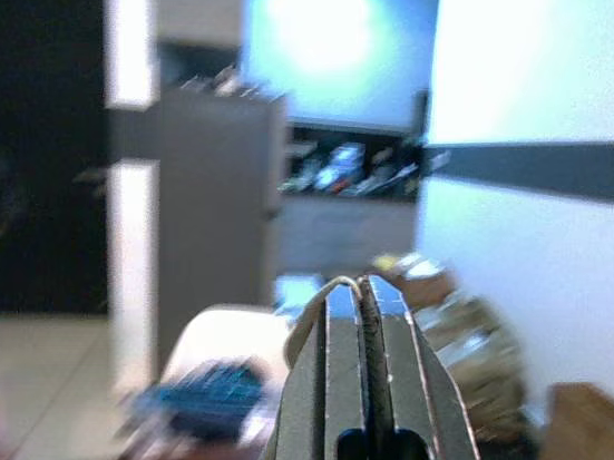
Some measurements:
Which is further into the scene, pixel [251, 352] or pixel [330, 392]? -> Pixel [251, 352]
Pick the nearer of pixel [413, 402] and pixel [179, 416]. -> Pixel [413, 402]
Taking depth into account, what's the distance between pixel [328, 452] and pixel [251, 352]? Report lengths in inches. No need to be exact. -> 41 inches
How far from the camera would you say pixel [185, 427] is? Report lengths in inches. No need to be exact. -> 36 inches
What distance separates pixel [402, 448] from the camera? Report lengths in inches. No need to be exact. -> 3 inches
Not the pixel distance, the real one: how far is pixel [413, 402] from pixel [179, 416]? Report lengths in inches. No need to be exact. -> 37 inches
